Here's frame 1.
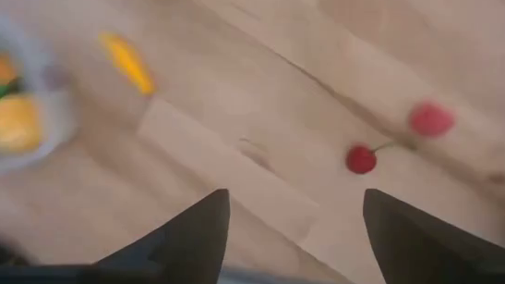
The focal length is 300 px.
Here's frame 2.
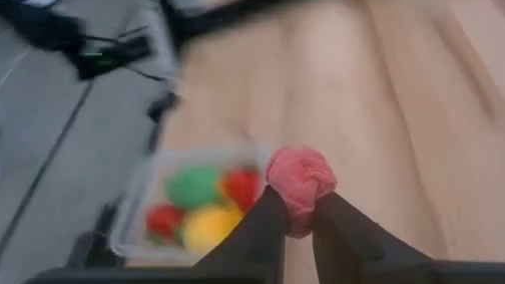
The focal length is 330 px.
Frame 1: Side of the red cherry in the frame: right.
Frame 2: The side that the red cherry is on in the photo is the left.
